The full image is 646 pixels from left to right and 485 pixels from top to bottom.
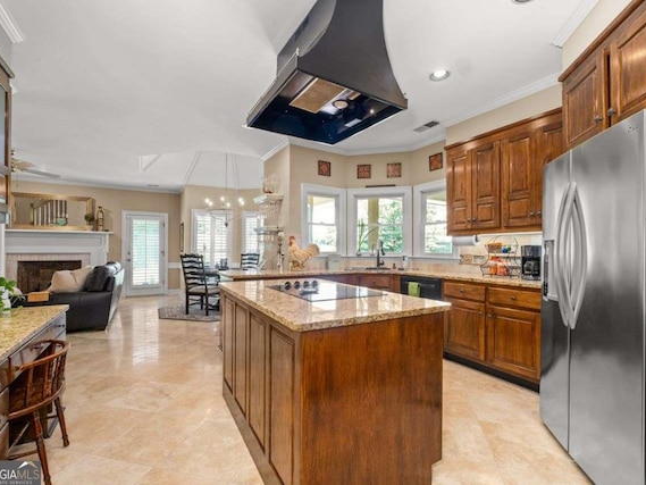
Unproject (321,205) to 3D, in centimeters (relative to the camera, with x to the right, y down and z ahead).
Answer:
(-1, -57, 518)

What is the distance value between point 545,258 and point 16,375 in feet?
10.1

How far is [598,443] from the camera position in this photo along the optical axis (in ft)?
5.49

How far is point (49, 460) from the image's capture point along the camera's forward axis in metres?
2.01

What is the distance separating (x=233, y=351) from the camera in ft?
8.18

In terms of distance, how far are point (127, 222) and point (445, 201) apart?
7.71 metres

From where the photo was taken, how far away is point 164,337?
4.61 meters

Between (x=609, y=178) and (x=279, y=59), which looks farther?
(x=279, y=59)

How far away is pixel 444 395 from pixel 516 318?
91 cm

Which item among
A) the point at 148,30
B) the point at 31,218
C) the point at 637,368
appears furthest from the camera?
the point at 31,218

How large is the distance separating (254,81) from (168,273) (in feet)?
23.0

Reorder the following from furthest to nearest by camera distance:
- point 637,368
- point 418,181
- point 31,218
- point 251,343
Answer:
point 31,218, point 418,181, point 251,343, point 637,368

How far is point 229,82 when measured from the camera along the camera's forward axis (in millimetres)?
3255

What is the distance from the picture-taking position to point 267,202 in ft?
16.6

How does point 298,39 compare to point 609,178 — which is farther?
point 298,39

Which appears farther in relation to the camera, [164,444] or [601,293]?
[164,444]

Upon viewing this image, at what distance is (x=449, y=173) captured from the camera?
402 cm

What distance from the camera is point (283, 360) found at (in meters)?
1.54

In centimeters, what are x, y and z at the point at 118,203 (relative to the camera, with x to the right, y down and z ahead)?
(-505, -96, 851)

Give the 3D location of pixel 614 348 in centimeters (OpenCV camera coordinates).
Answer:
(138, 50, 157)

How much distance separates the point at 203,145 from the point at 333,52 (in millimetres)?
4044

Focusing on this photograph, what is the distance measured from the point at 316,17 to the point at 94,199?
8.03 meters

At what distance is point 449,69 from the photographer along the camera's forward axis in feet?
9.84
